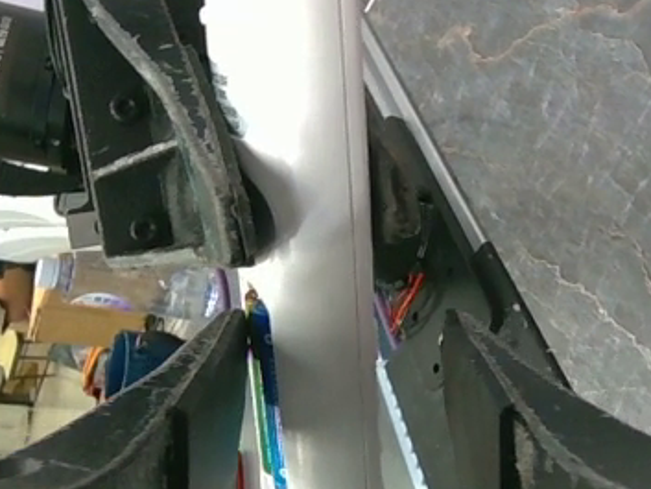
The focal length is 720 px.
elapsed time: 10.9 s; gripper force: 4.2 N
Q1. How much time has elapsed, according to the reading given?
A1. The elapsed time is 10.9 s.

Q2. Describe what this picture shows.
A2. A close view past dark gripper fingers shows a smooth white or silver bar, black mechanical parts, a grey stone-like surface, and a cluttered background with a box and clear bottles.

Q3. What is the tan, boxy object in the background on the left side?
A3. It looks like a cardboard box.

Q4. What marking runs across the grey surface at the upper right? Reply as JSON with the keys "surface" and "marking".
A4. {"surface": "grey, stone-like", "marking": "thin, pale brownish veins"}

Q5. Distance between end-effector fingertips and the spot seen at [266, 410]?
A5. 0.024 meters

